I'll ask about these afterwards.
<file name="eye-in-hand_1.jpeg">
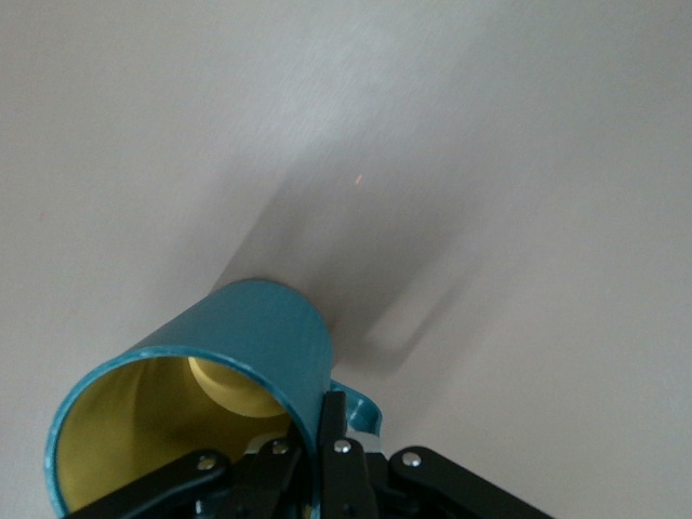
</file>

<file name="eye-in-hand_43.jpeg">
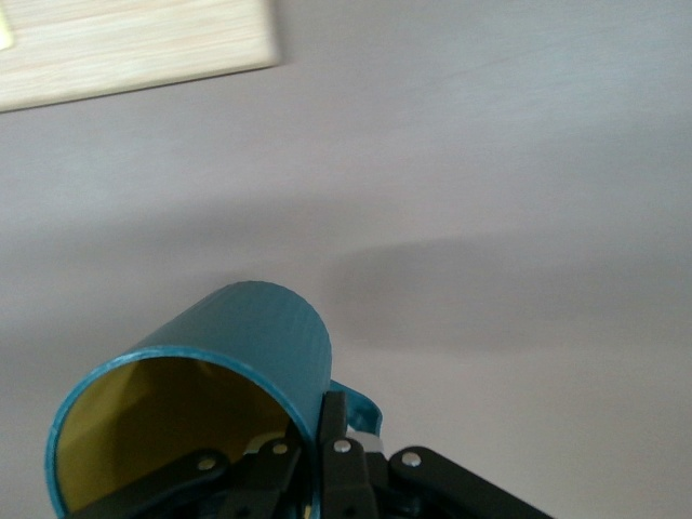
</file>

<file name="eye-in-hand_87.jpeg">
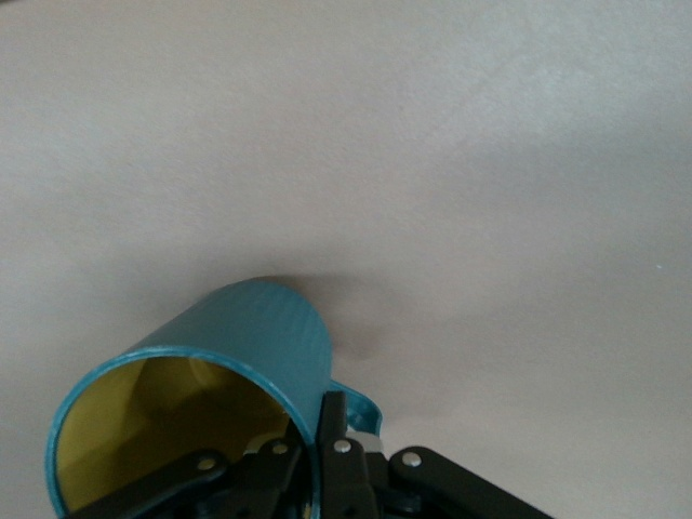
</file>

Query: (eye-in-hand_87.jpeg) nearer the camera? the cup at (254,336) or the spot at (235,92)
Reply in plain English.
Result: When the cup at (254,336) and the spot at (235,92) are compared by distance to the camera, the closer is the cup at (254,336).
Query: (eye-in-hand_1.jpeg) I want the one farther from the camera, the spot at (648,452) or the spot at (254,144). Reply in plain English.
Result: Of the spot at (648,452) and the spot at (254,144), the one with the larger depth is the spot at (648,452).
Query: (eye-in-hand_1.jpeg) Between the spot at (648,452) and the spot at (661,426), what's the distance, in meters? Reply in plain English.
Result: Measured point to point, the spot at (648,452) and the spot at (661,426) are 0.018 m apart.
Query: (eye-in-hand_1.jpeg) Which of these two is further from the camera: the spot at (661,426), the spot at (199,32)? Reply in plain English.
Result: Between the spot at (661,426) and the spot at (199,32), the greater distance from the camera belongs to the spot at (661,426).
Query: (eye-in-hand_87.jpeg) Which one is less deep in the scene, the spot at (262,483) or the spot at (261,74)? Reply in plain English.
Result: Weighing the spot at (262,483) against the spot at (261,74) for camera distance, the nearer is the spot at (262,483).
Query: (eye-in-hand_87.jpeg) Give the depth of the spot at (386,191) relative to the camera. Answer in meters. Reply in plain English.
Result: Along the camera's viewing axis, the spot at (386,191) is 0.204 m out.
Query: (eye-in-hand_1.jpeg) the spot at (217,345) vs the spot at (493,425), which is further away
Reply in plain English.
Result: Out of the spot at (217,345) and the spot at (493,425), the one further from the camera is the spot at (493,425).
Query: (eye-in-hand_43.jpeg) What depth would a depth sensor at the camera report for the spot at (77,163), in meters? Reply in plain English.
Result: The spot at (77,163) sits 0.291 m from the camera.
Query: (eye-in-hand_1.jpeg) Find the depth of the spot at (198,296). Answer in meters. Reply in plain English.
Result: The distance between the lens and the spot at (198,296) is 0.211 m.
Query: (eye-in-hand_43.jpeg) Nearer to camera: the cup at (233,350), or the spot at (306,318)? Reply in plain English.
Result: The nearer to the camera, of the cup at (233,350) and the spot at (306,318), is the cup at (233,350).
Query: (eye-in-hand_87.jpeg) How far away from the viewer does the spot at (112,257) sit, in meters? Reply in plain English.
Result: Along the camera's viewing axis, the spot at (112,257) is 0.213 m out.
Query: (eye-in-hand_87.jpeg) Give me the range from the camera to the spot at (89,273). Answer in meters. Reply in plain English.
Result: The distance between the camera and the spot at (89,273) comes out to 0.215 m.
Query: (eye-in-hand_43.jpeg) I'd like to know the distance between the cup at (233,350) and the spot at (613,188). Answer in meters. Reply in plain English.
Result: The estimated distance from the spot at (613,188) to the cup at (233,350) is 0.262 m.
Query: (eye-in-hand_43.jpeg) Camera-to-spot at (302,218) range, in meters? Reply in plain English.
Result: Along the camera's viewing axis, the spot at (302,218) is 0.291 m out.
